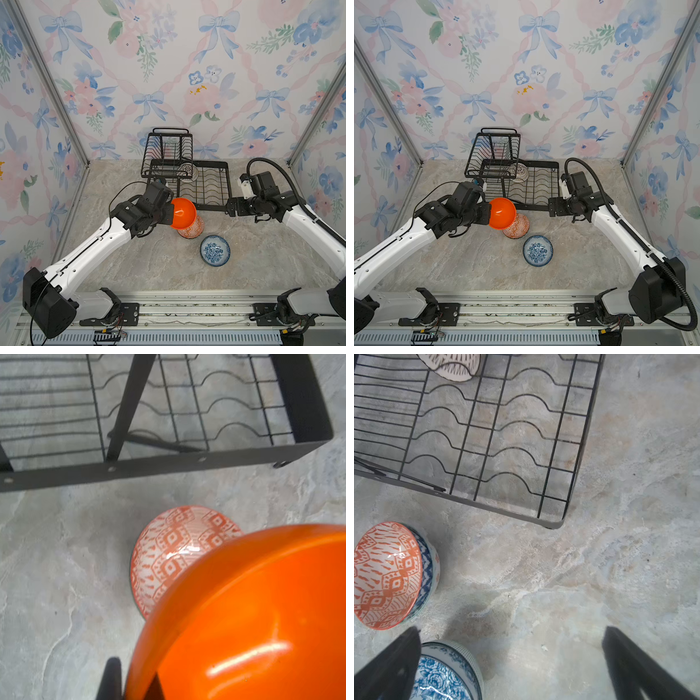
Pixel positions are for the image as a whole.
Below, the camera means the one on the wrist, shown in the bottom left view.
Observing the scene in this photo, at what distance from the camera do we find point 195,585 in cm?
8.0

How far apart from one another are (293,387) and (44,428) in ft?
1.02

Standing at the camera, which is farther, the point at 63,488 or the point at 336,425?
the point at 336,425

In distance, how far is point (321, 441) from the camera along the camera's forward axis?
1.048 feet

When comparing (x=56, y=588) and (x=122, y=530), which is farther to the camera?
(x=122, y=530)

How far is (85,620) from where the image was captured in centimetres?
28.2

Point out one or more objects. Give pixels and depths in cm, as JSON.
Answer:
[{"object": "glossy orange bowl", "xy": [316, 637], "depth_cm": 13.5}]

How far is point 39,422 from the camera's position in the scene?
0.29 m

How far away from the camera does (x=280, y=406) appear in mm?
398

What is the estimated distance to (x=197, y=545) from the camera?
0.994ft

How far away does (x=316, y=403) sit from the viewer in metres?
0.34

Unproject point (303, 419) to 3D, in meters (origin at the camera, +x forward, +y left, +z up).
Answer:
(0.361, -0.154, 0.124)

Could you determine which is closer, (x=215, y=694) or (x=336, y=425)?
(x=215, y=694)

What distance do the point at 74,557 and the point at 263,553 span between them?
24.8 centimetres

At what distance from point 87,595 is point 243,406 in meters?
0.30

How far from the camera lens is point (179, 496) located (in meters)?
0.34

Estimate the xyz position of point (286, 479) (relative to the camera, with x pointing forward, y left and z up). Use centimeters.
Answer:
(39.3, -14.5, 6.0)

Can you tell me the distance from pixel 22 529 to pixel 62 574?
6.2cm
